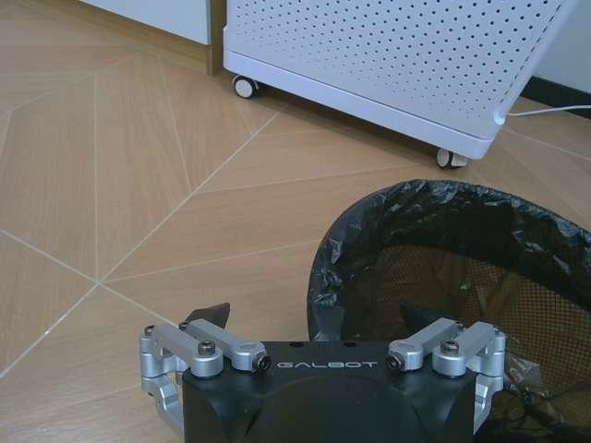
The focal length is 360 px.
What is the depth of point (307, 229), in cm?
58.6
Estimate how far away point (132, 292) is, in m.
0.471
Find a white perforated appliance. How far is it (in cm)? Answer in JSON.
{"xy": [436, 71], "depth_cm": 60.5}
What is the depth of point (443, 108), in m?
0.639
